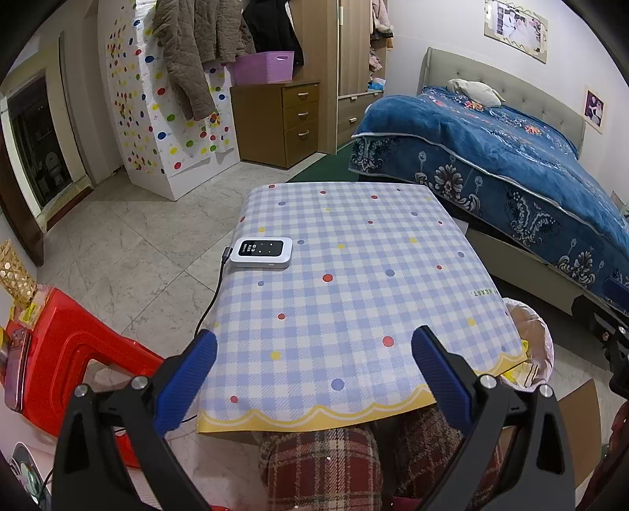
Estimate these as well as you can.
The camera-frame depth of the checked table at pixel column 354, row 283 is three hundred fifty millimetres.
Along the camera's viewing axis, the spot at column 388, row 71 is one thousand eight hundred seventy-eight millimetres out.
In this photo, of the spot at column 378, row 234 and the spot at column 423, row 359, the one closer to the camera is the spot at column 423, row 359.
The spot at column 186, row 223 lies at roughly one thousand one hundred seventy-one millimetres from the camera.
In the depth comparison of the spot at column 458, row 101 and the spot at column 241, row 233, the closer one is the spot at column 241, row 233.
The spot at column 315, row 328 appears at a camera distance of three hundred one millimetres.
